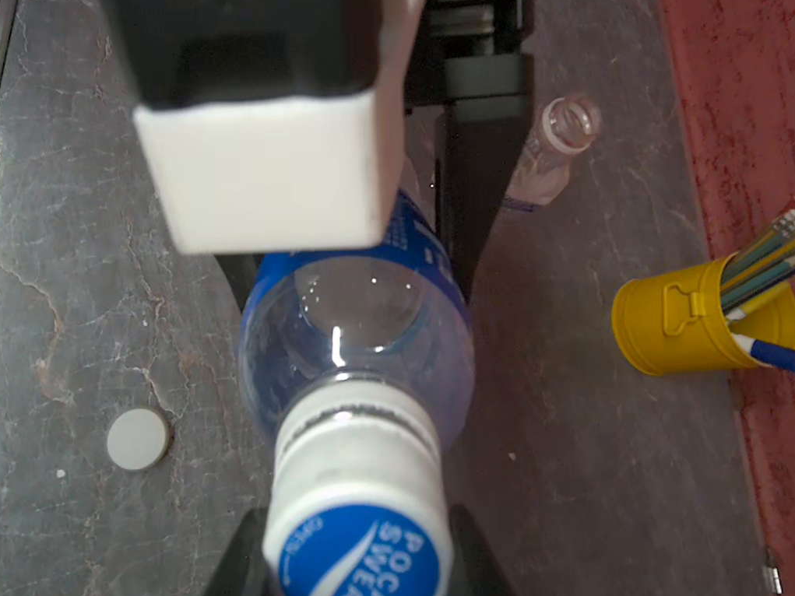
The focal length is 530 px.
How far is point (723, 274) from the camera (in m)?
0.440
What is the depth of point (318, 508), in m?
0.073
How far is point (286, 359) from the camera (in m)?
0.114
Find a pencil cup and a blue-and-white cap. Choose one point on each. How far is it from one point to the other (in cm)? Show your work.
Pencil cup: pixel (673, 334), depth ≈ 45.4 cm
Blue-and-white cap: pixel (357, 545), depth ≈ 7.3 cm
Difference in the image plane ≈ 27.7 cm
Depth difference = 45.4 − 7.3 = 38.1 cm
Distance = √(difference in the image plane² + depth difference²) = √(27.7² + 38.1²) = 47.1 cm
